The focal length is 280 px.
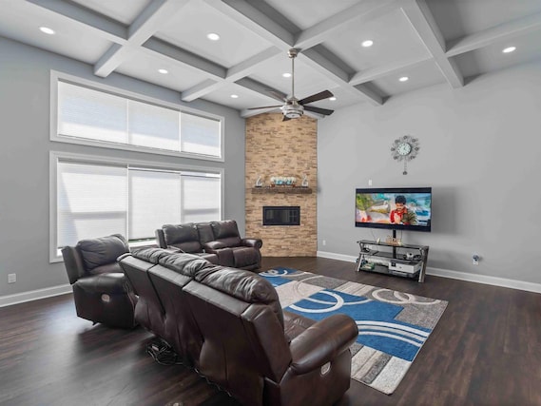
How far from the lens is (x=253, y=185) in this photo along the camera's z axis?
7.11 m

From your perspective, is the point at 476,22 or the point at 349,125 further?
the point at 349,125

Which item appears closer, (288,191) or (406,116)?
(406,116)

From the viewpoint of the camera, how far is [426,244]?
5.24m

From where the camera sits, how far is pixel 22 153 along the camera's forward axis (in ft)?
13.3

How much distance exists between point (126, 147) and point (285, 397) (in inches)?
193

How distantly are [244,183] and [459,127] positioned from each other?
4686 millimetres

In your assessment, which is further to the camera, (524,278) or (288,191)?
(288,191)

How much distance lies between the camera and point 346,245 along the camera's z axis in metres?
6.40

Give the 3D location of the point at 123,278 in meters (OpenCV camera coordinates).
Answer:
(-1.54, 0.79, 3.01)

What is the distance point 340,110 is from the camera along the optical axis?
6.57 meters

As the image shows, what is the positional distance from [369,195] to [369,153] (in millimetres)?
1019

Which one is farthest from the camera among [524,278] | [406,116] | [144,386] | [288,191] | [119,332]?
[288,191]

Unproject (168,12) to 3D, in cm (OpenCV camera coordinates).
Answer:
(-110, -207, 311)

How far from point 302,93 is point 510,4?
334 centimetres

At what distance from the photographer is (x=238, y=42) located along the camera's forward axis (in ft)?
12.9

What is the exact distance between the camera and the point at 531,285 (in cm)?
418

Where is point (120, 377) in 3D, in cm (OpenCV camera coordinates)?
(-118, 138, 226)

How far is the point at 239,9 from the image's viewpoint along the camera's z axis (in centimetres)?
302

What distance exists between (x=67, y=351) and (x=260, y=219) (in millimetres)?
4781

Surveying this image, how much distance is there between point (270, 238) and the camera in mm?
6982

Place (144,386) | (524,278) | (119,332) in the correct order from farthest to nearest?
(524,278)
(119,332)
(144,386)

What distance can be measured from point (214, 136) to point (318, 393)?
19.0ft
